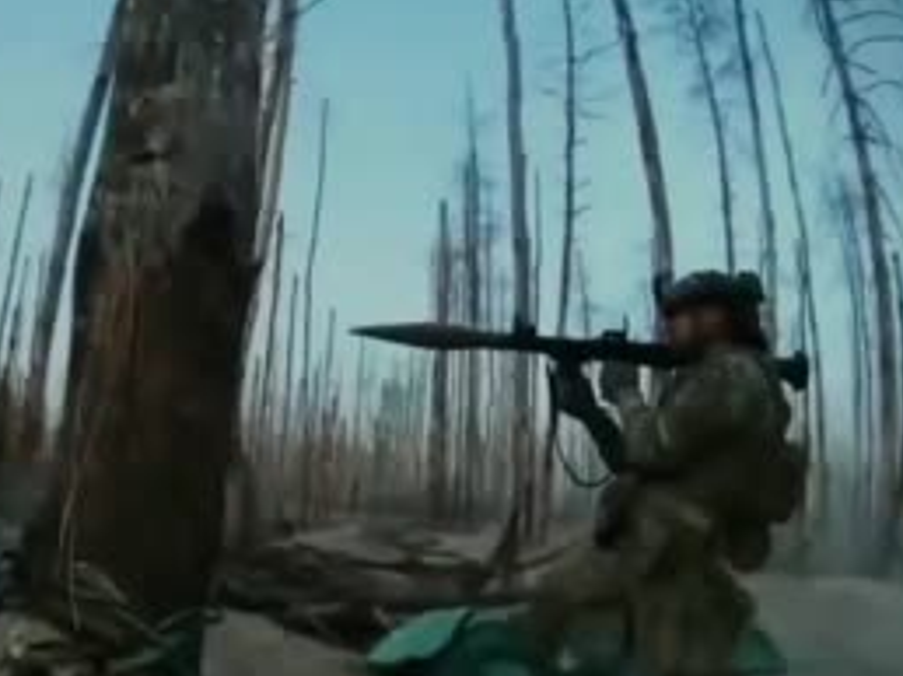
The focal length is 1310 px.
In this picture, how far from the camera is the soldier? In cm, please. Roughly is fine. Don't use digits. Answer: three hundred ninety-nine centimetres
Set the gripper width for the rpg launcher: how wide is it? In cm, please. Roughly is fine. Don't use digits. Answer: eight centimetres
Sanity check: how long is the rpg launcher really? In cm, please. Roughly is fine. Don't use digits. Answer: one hundred thirty-one centimetres
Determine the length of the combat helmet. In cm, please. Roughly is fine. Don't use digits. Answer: twenty-eight centimetres
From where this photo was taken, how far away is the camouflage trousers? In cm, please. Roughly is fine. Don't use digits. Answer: four hundred centimetres
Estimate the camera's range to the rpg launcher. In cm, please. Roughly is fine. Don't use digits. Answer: three hundred seventy-six centimetres
